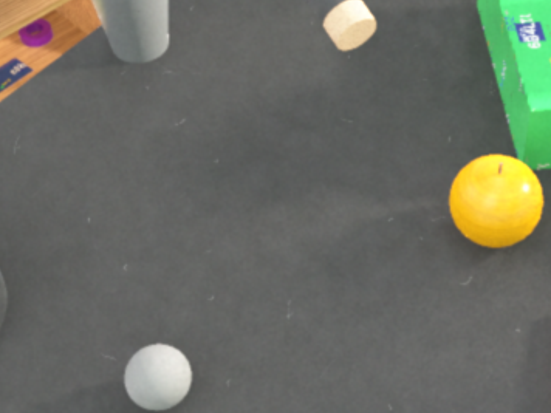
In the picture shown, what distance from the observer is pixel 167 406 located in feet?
2.373

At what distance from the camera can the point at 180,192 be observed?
864 millimetres

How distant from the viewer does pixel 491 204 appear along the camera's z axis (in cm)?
76.5

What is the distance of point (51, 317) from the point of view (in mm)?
797

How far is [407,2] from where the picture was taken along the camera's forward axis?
0.994 metres

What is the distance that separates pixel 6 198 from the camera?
0.871 m

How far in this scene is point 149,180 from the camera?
34.42 inches

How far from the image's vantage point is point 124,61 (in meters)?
0.964
